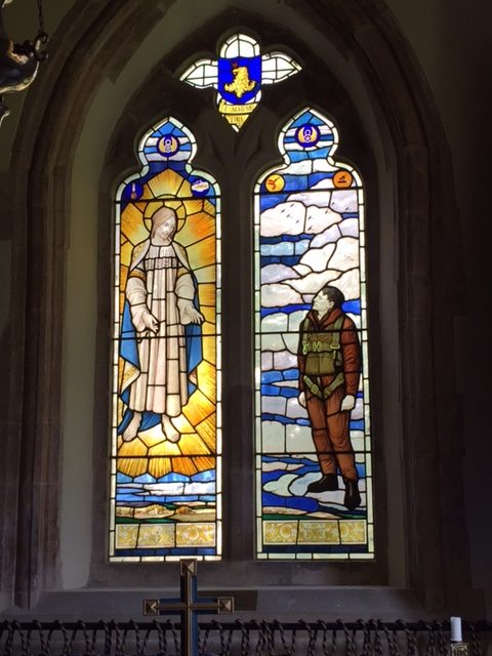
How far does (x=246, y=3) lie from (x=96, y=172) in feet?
4.28

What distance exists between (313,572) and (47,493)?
4.57 ft

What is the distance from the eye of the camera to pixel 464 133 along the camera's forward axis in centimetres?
606

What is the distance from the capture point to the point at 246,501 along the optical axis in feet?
20.0

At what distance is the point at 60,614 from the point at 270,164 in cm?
269

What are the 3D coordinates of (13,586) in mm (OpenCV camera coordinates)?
(-1136, 1267, 5809)

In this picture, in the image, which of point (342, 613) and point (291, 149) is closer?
point (342, 613)

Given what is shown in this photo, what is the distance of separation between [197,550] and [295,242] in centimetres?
175

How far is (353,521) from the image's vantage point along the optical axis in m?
6.06

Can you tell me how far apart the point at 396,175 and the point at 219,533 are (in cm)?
206

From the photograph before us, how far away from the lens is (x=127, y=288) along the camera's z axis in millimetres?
6566

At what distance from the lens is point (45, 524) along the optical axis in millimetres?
5945

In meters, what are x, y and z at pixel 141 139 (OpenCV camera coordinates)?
(-0.60, -1.09, 6.88)

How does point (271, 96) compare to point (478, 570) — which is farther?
point (271, 96)

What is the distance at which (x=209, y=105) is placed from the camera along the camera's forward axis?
22.5 feet

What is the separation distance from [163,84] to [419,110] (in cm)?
163

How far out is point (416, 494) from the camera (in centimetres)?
569

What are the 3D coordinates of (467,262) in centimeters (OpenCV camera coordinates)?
(110, -32, 589)

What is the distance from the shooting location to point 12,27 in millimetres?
6473

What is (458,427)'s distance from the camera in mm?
5707
